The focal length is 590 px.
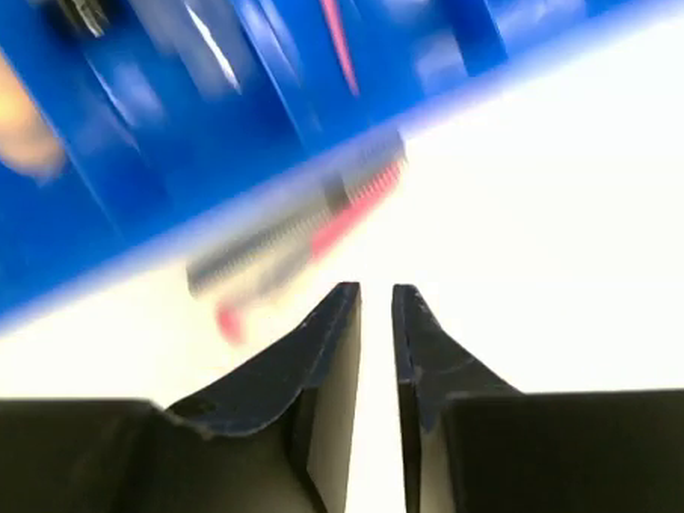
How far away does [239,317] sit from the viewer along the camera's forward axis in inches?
12.62

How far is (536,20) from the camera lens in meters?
0.257

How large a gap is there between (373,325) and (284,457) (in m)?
0.257

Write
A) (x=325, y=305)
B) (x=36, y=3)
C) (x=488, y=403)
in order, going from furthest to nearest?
(x=36, y=3)
(x=325, y=305)
(x=488, y=403)

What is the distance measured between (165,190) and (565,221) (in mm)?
198

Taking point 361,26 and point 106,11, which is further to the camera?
point 361,26

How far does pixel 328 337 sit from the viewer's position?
0.106 meters

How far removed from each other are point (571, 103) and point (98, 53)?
0.719 ft

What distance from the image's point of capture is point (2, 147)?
252 mm

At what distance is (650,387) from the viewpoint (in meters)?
0.328

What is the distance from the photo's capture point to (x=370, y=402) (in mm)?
337

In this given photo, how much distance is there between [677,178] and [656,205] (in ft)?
0.056

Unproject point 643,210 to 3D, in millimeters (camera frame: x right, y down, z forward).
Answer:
(156, -24, 291)

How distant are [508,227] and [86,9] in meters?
0.212

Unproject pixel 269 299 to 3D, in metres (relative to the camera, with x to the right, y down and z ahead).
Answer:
(-0.037, 0.022, 0.316)

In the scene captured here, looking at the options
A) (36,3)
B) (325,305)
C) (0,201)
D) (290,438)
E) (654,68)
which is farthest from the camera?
(0,201)

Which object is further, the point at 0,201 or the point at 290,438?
the point at 0,201

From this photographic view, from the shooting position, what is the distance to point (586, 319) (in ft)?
1.031

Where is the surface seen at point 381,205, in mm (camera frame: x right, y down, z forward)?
(20, -26, 296)

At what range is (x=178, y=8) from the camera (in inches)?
9.01

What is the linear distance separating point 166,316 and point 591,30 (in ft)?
0.804

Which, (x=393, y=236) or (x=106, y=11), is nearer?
(x=106, y=11)

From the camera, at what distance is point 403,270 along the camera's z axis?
0.308 meters
